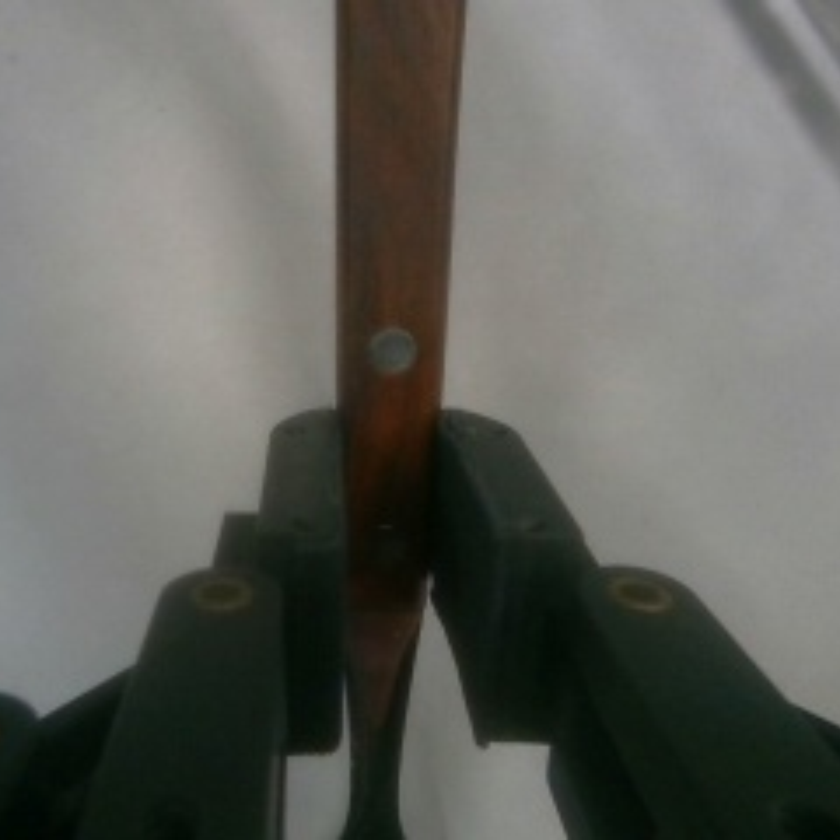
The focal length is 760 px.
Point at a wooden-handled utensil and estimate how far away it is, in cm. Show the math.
Location: (397, 316)
Edge pixels: (341, 399), (439, 399)
Size in pixels = 439 - 341 = 98 px
True size ~ 1.1 cm
Distance from the camera = focal length * true size / size in pixels = 760 * 1.1 / 98 = 8.5 cm
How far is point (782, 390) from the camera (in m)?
0.14
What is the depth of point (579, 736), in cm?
6.6
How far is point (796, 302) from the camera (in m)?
0.14
